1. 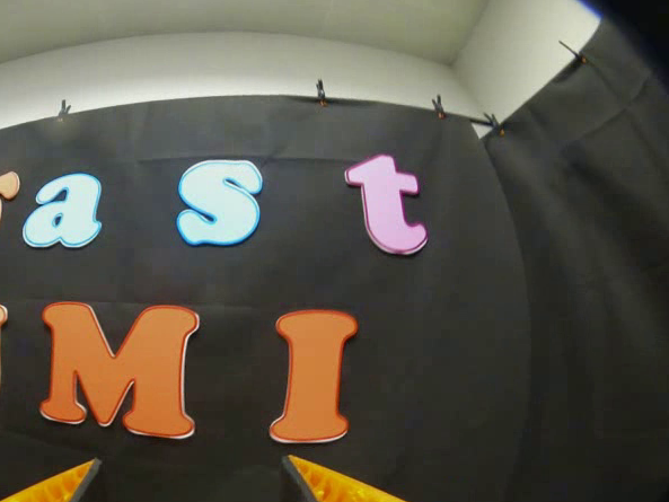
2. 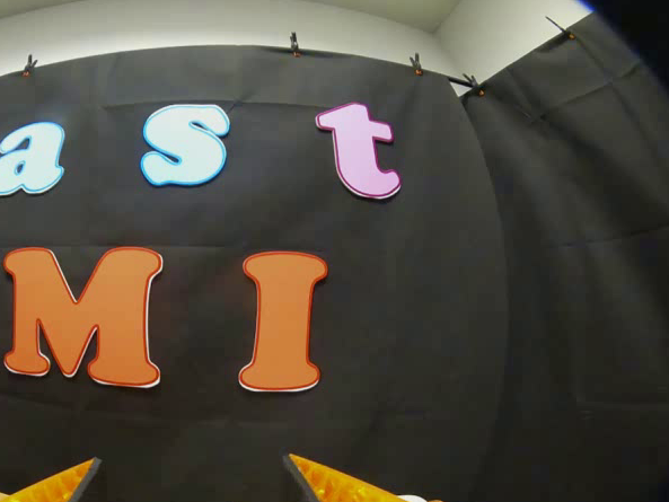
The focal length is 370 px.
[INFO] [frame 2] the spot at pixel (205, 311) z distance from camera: 61.5 cm
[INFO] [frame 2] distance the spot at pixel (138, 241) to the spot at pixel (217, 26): 94.1 cm
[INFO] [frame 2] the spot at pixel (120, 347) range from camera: 55.6 cm
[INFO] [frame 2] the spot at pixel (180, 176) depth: 65.4 cm
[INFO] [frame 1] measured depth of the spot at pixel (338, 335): 69.1 cm
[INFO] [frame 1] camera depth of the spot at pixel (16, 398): 49.1 cm
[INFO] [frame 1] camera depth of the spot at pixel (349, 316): 71.3 cm
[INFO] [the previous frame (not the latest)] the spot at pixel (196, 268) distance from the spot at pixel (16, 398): 53.9 cm
